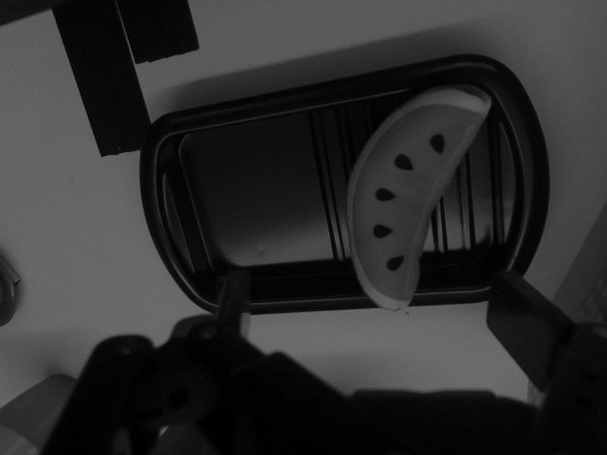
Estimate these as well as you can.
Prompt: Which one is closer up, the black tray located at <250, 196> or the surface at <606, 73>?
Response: The surface at <606, 73>

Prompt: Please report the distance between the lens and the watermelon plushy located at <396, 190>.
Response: Roughly 262 mm

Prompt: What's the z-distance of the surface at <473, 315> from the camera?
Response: Roughly 341 mm

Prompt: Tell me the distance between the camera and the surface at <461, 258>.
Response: Roughly 322 mm

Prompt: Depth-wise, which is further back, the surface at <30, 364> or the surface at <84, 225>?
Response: The surface at <30, 364>

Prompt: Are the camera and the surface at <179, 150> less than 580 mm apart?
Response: Yes

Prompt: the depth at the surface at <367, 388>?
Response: Roughly 386 mm

